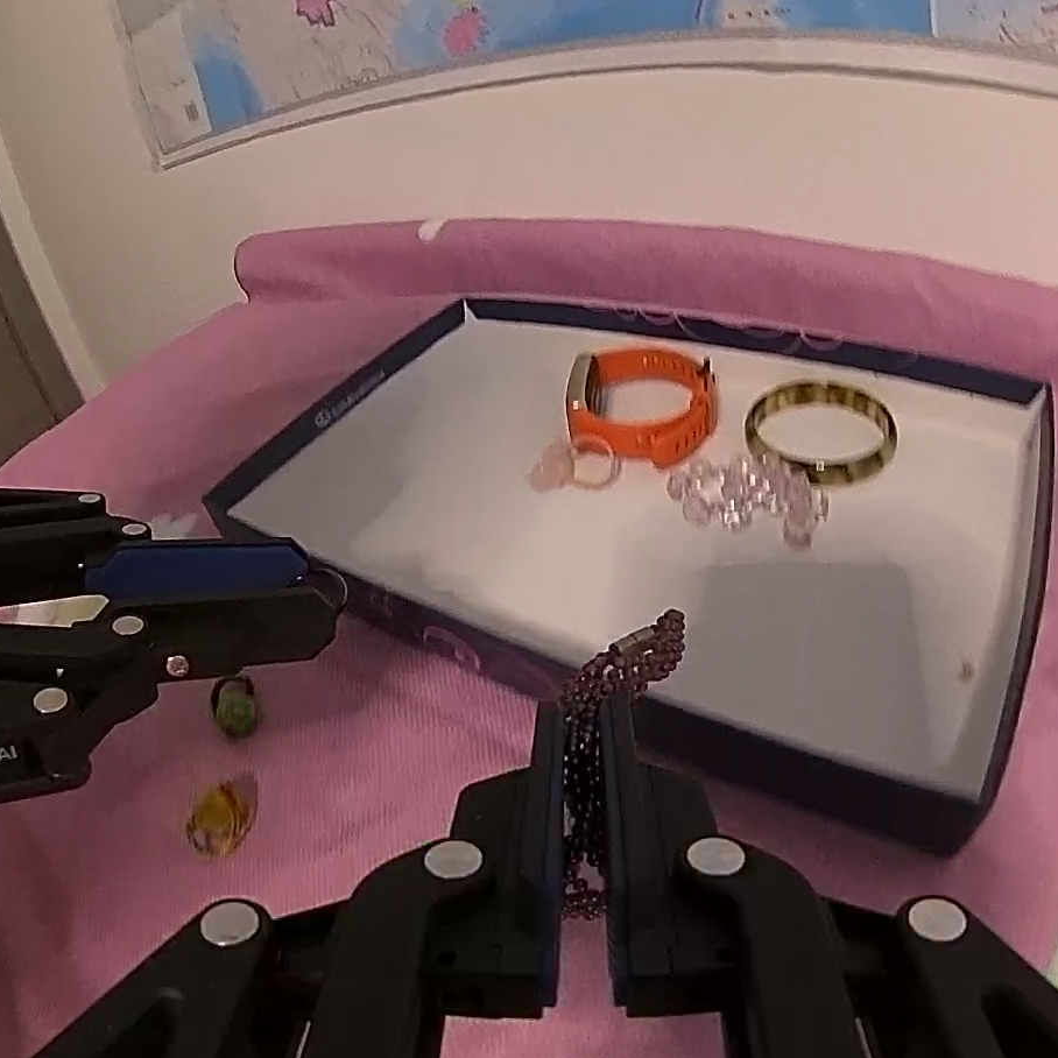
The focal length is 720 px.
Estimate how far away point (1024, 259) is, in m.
0.273
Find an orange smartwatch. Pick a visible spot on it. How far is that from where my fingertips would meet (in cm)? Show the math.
Where the fingertips would meet: pixel (581, 743), depth ≈ 12.9 cm
Orange smartwatch: pixel (664, 441), depth ≈ 26.7 cm
Ahead = object depth - fingertip depth = 26.7 - 12.9 = 13.8 cm
Right of the fingertips ≈ 3.3 cm
Down from the fingertips ≈ -7.6 cm
Distance = √(ahead² + right² + down²) = √(13.8² + 3.3² + (-7.6)²) = 16.1 cm
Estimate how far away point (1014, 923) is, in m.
0.130
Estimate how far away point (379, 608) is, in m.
0.227
